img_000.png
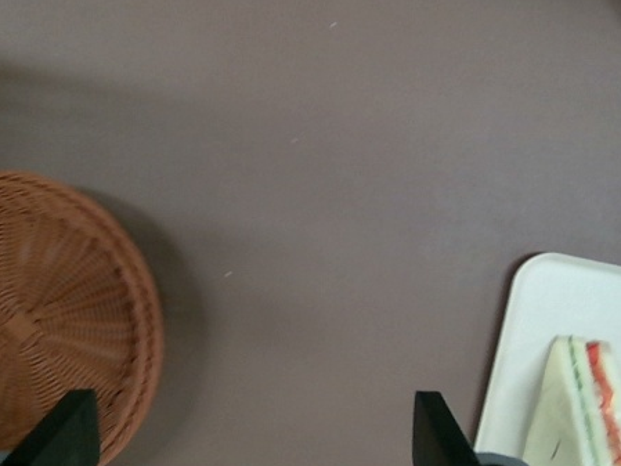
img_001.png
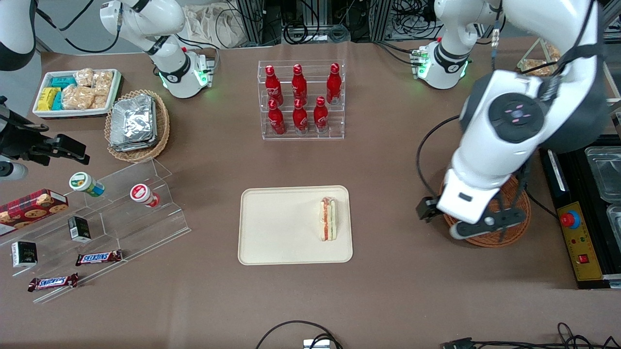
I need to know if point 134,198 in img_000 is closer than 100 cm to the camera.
Yep.
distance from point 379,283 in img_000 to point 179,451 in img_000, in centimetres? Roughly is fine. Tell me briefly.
~26 cm
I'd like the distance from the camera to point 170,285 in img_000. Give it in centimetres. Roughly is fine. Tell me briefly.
Depth: 52 cm.
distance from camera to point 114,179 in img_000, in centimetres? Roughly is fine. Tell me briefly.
Depth: 51 cm.
